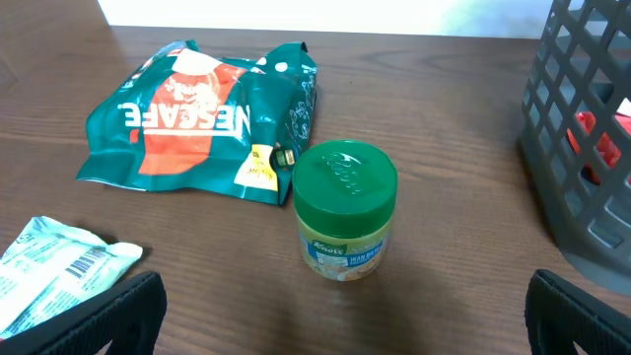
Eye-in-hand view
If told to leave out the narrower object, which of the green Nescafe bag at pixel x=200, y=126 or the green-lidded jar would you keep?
the green Nescafe bag
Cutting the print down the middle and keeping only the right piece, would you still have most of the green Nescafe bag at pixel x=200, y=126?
no
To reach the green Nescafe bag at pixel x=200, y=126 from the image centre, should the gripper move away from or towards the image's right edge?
away from
